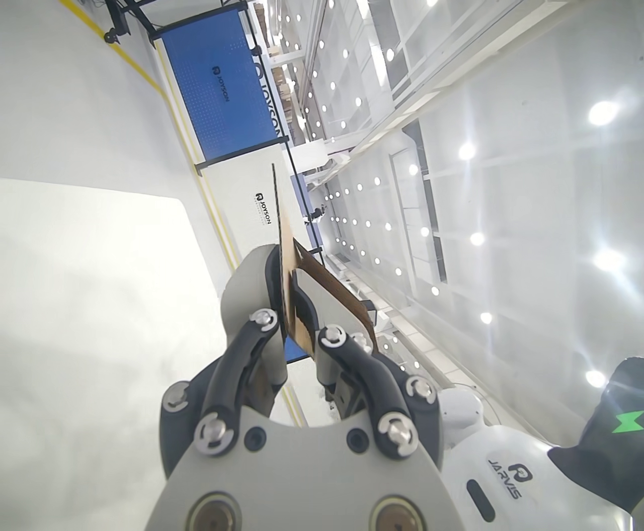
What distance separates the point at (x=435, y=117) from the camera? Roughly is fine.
~4.4 metres.
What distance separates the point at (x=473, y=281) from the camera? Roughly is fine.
~4.7 metres.
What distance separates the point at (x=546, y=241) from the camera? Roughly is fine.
~3.3 metres.
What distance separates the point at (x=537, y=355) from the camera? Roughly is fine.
~3.8 metres.
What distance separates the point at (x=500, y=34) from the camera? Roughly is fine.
~2.7 metres.
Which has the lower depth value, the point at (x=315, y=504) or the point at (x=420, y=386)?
The point at (x=315, y=504).
